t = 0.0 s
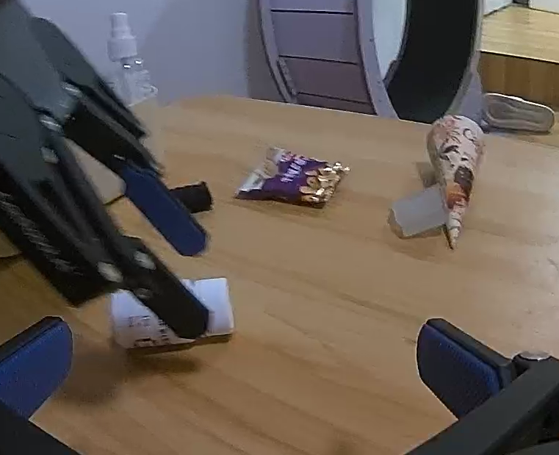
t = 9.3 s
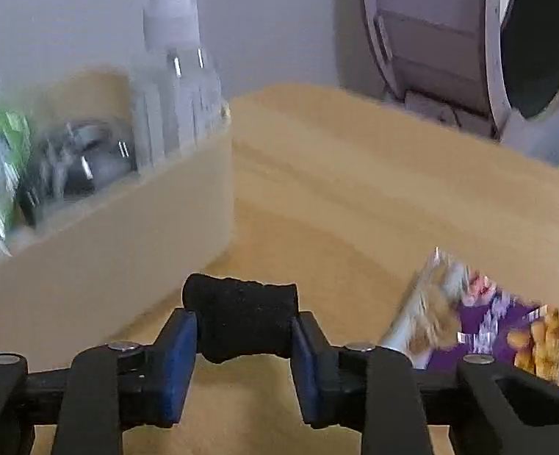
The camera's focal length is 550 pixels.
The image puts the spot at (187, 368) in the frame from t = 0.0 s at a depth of 26.5 centimeters.
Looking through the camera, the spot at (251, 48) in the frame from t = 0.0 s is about 140.4 centimeters away.
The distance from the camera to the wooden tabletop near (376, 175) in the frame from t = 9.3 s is 31.8 centimeters.
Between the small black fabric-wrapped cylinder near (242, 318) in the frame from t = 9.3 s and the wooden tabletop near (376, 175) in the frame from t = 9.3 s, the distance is 18.5 centimeters.
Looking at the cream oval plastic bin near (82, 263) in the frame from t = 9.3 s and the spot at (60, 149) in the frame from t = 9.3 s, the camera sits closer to the cream oval plastic bin near (82, 263) in the frame from t = 9.3 s.
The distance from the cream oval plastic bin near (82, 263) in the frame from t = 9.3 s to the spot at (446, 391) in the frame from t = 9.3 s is 13.3 centimeters.
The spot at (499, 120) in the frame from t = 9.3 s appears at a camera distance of 100.4 centimeters.
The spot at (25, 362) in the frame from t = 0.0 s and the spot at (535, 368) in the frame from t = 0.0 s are 10.3 centimeters apart.
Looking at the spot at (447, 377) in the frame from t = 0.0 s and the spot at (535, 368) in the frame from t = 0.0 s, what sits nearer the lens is the spot at (535, 368) in the frame from t = 0.0 s.
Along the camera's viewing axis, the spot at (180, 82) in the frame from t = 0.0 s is 125.6 centimeters out.
